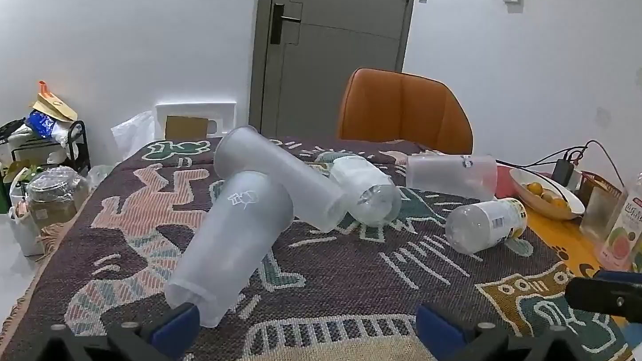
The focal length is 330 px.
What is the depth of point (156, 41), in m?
1.382
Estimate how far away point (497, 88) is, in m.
1.061
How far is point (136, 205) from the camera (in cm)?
39.1
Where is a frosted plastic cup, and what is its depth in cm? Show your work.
Location: (251, 211)
Endpoints: (198, 228), (259, 265)
Size in pixels = √((259 - 198)² + (265 - 228)²) = 71 px
Actual size ≈ 6.2 cm
Depth = focal length · actual size / size in pixels = 330 · 6.2 / 71 = 28.8 cm
